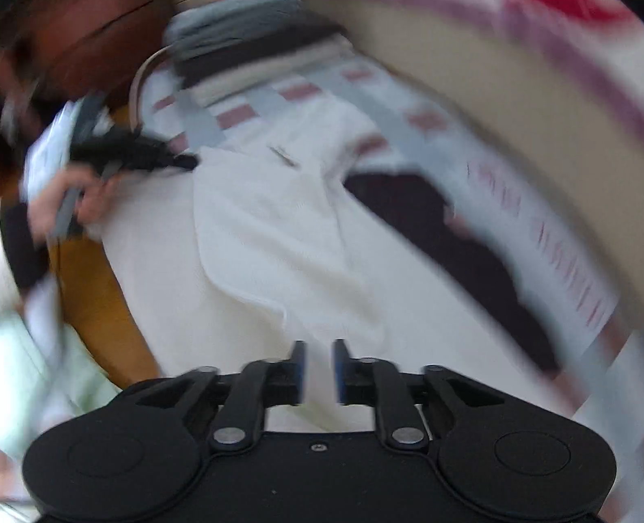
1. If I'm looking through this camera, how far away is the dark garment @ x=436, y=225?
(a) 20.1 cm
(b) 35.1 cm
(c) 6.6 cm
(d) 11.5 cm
b
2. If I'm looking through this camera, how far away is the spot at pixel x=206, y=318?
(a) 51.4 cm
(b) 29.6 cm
b
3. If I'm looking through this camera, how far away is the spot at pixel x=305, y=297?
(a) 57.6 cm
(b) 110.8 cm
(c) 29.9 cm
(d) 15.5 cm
c
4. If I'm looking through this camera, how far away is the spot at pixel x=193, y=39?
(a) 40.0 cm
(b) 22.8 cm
a
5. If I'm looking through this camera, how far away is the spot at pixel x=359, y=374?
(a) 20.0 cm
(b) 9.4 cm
b
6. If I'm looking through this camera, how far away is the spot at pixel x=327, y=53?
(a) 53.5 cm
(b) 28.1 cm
a
